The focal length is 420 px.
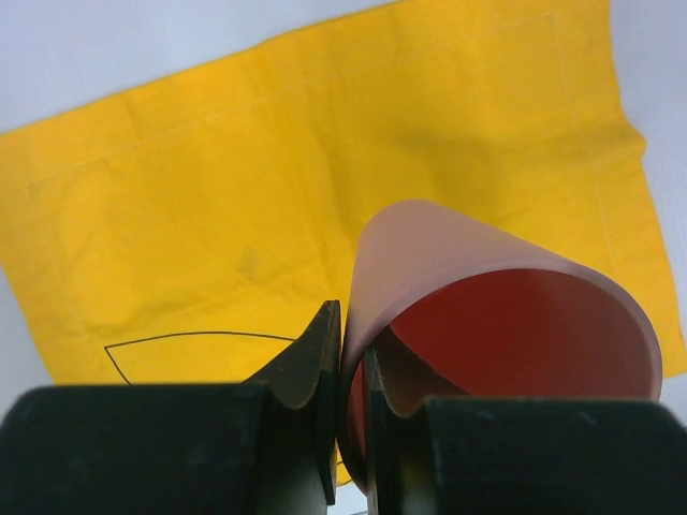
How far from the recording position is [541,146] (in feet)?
1.130

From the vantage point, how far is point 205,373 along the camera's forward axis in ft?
1.228

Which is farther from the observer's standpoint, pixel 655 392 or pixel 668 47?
pixel 668 47

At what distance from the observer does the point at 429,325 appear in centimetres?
19.0

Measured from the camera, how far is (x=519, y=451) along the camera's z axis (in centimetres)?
3.1

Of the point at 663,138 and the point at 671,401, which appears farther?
the point at 671,401

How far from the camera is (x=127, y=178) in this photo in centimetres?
35.1

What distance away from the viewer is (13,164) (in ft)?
1.146

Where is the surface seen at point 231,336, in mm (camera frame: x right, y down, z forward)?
(-104, 69, 369)

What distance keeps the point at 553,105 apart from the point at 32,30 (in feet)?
1.400

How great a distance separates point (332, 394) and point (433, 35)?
1.109ft

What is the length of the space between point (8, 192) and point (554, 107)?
0.464 m

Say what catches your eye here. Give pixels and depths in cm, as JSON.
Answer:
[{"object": "cup", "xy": [494, 323], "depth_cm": 17.7}]

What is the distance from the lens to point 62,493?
0.030 metres

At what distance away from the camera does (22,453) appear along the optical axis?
0.103 ft

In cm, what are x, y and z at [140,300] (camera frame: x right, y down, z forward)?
(-18.3, 3.7, 36.5)

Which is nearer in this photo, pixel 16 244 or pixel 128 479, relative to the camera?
pixel 128 479

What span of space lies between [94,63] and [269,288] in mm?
233
